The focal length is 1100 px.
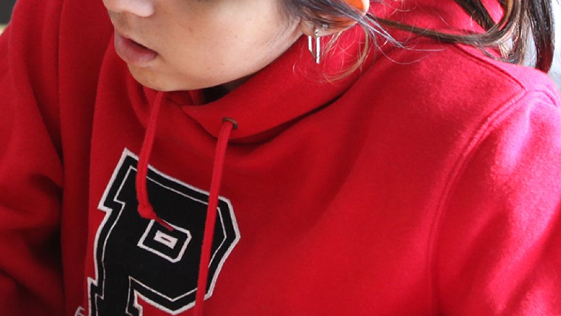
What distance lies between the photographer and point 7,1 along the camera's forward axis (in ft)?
8.76

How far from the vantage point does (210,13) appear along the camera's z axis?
738mm

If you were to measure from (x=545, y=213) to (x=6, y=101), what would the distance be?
1.60 ft

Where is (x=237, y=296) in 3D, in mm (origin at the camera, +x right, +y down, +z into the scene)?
(-34, 111, 881)

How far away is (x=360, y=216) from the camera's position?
2.73 feet

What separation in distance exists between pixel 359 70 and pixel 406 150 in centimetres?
8

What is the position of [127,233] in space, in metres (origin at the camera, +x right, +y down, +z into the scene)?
(-0.13, 0.06, 0.93)

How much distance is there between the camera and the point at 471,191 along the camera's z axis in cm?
78

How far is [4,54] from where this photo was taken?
1.01m

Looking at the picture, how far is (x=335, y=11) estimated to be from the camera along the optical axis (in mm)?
783

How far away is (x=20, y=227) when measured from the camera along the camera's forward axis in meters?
0.96

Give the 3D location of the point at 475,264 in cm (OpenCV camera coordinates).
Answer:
(14, 7, 78)

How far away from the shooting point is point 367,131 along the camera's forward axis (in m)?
0.84

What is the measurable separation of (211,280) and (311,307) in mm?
88

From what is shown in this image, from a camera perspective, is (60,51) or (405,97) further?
(60,51)

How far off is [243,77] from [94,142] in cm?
15

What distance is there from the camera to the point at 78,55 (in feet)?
3.21

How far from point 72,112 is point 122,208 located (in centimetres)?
10

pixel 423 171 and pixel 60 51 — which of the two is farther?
pixel 60 51

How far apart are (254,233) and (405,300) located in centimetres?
13
